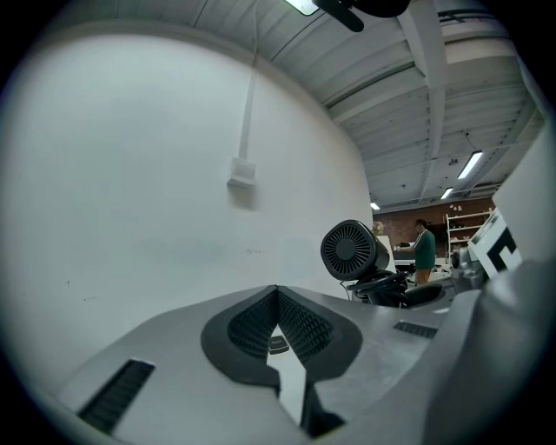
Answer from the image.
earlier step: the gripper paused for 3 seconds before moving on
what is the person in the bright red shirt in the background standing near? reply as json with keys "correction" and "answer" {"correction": "the person's shirt is green, not red", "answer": "some shelves"}
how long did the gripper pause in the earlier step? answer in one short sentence it paused for 3 seconds.
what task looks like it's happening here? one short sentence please it's not clear what the task is, since the gripper doesn't seem to be holding anything.
Find the distance between the point at (352, 249) and the camera. A rough figure will do. Say it as you would aloud. One hundred thirty-two millimetres.
the spot at pixel (369, 221) further from lens than the spot at pixel (222, 282) Yes.
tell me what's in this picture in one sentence it's a wide fisheye view from a gripper facing a plain white wall, with a round black fan-like device and a person in the background on the right.
